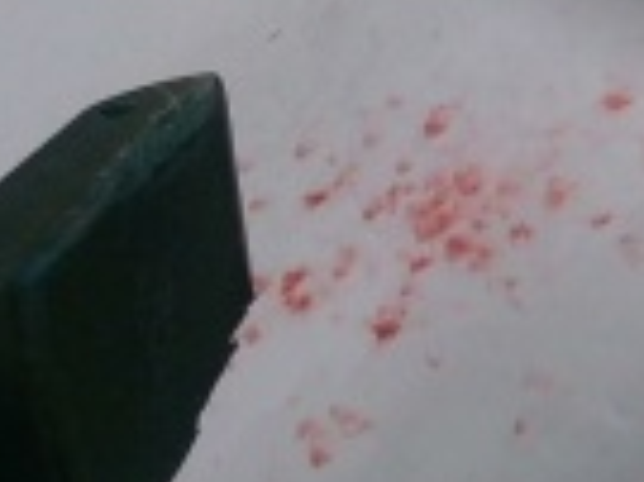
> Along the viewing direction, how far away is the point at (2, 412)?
7.8 centimetres
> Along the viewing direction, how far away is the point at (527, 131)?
16.4 centimetres
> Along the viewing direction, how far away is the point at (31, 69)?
24.6 centimetres
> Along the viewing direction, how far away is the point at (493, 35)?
17.7 centimetres
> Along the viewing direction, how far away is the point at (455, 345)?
15.4 centimetres
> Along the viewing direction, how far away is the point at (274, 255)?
18.2 centimetres
